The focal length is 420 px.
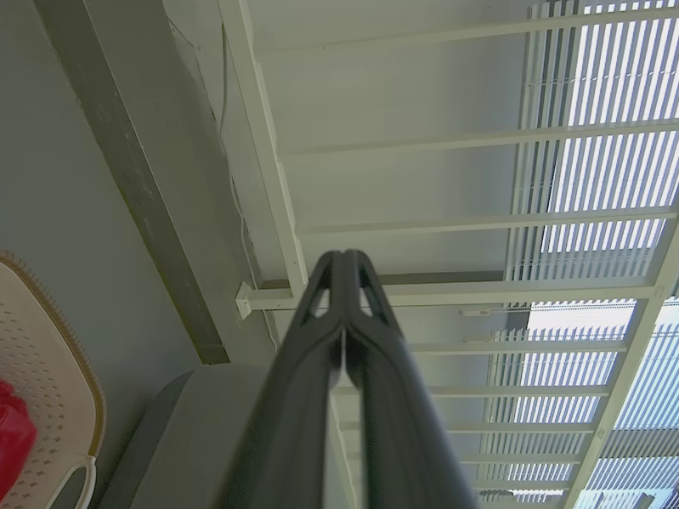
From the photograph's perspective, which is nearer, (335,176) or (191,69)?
(191,69)

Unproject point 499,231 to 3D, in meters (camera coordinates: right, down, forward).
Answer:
(0.423, -0.062, 1.112)

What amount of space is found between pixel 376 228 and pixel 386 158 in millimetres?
243

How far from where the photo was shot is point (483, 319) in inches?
44.36

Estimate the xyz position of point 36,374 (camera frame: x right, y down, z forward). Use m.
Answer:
(-0.339, 0.135, 0.449)

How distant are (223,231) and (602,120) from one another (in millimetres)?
845

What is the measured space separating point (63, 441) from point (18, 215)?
0.949ft

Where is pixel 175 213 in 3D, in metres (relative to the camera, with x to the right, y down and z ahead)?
(-0.308, -0.077, 0.765)

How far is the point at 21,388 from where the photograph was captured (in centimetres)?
45.6

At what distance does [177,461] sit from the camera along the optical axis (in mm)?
605

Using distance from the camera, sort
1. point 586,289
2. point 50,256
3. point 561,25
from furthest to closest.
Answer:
point 586,289 > point 561,25 > point 50,256

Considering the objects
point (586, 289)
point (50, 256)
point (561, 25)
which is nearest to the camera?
point (50, 256)

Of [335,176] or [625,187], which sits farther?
[335,176]

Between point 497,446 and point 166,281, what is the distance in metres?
1.126

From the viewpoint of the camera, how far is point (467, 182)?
1.074 metres

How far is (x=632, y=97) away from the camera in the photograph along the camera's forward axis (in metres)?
0.800

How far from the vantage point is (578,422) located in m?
1.229

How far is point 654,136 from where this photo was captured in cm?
81.9

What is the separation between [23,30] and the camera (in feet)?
1.707

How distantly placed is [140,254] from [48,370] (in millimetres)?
349

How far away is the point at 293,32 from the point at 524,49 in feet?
1.597

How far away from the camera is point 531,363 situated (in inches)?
44.93

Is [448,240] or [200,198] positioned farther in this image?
[448,240]
